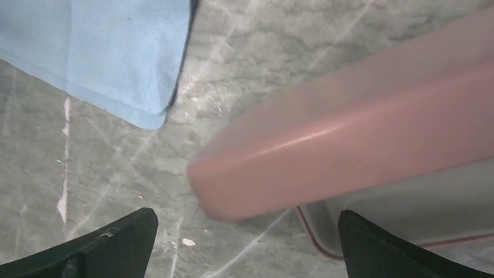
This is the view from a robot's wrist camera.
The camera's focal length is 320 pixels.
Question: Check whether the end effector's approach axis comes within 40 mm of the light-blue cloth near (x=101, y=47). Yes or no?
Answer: no

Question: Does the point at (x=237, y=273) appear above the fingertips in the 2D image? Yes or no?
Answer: no

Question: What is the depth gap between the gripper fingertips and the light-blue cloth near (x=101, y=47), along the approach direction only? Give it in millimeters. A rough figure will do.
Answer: 60 mm

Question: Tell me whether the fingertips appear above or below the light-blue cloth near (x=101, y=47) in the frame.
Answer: below

